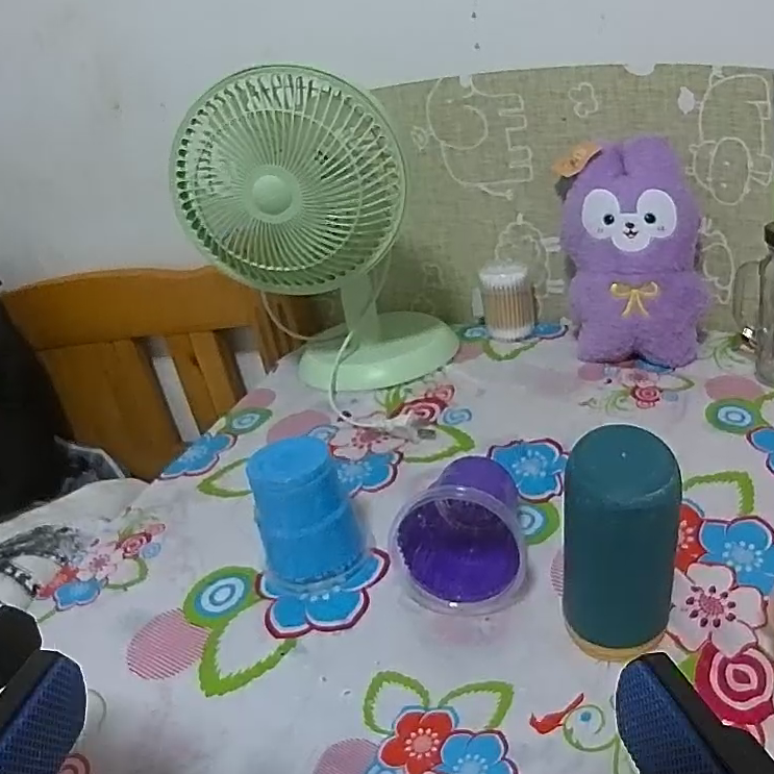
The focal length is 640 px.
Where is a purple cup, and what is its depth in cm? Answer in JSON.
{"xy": [460, 549], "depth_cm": 39.8}
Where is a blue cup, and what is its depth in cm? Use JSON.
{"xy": [304, 510], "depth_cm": 38.2}
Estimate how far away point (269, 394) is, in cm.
67.5
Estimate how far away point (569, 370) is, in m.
0.583
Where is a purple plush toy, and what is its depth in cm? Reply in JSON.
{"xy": [641, 295], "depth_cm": 52.6}
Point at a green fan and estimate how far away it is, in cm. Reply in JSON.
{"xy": [288, 172], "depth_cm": 48.9}
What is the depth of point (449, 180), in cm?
64.5
